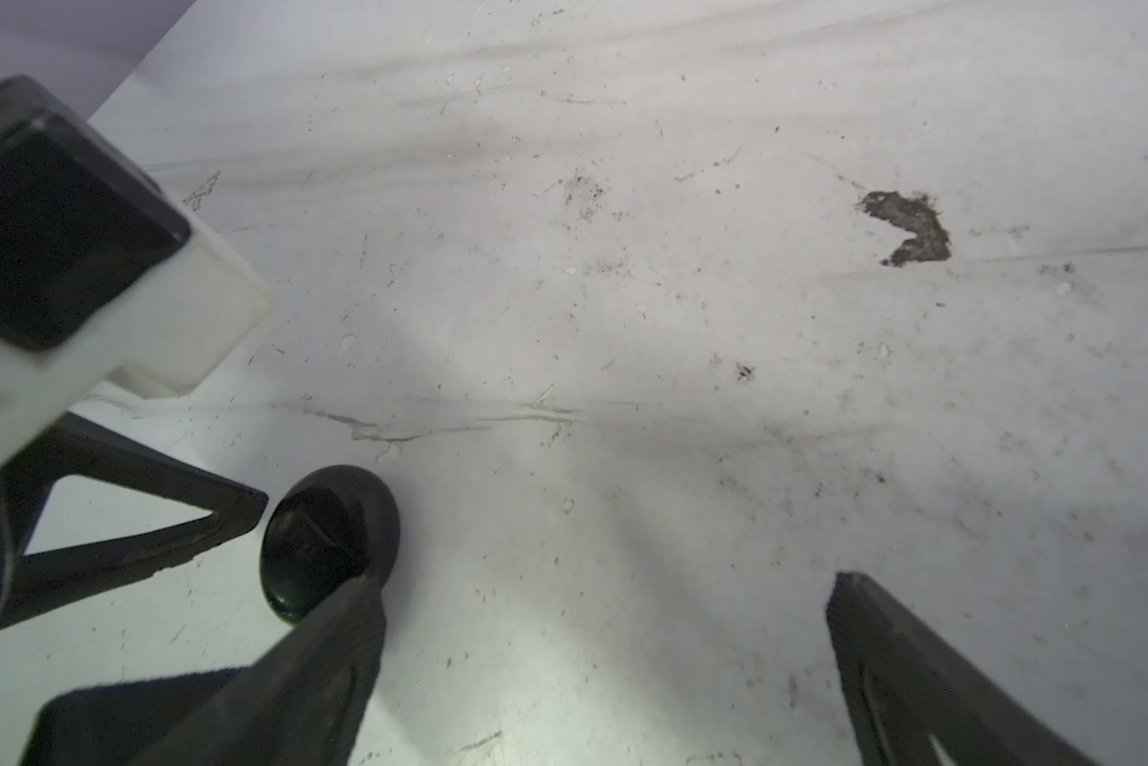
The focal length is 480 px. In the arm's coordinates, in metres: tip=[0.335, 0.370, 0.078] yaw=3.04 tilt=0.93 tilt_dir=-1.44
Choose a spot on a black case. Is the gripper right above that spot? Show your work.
Black case: pixel (328, 549)
Where the gripper would land: (656, 592)
Gap right in the picture ~ -0.106 m
Gap up in the picture ~ 0.010 m
Picture right, in the arm's axes = (cos(yaw), sin(yaw)) = (cos(3.04), sin(3.04)) = (-0.995, 0.101)
Picture up, in the arm's axes = (-sin(yaw), cos(yaw)) = (-0.101, -0.995)
Move = gap right * picture right + gap up * picture up = -0.106 * (-0.995, 0.101) + 0.010 * (-0.101, -0.995) = (0.104, -0.021) m
New position = tip + move = (0.335, 0.370) + (0.104, -0.021) = (0.439, 0.349) m
Distance to move = sqrt(0.104**2 + (-0.021)**2) = 0.106 m
Lined up (within 0.02 m)? 0.106 >= 0.02, so no
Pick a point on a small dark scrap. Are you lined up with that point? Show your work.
Small dark scrap: pixel (932, 238)
Where the gripper would land: (656, 592)
Gap right in the picture ~ 0.097 m
Gap up in the picture ~ 0.100 m
Picture right, in the arm's axes = (cos(yaw), sin(yaw)) = (cos(3.04), sin(3.04)) = (-0.995, 0.101)
Picture up, in the arm's axes = (-sin(yaw), cos(yaw)) = (-0.101, -0.995)
Move = gap right * picture right + gap up * picture up = 0.097 * (-0.995, 0.101) + 0.100 * (-0.101, -0.995) = (-0.107, -0.090) m
New position = tip + move = (0.335, 0.370) + (-0.107, -0.090) = (0.228, 0.280) m
Distance to move = sqrt((-0.107)**2 + (-0.090)**2) = 0.140 m
Lined up (within 0.02 m)? 0.140 >= 0.02, so no
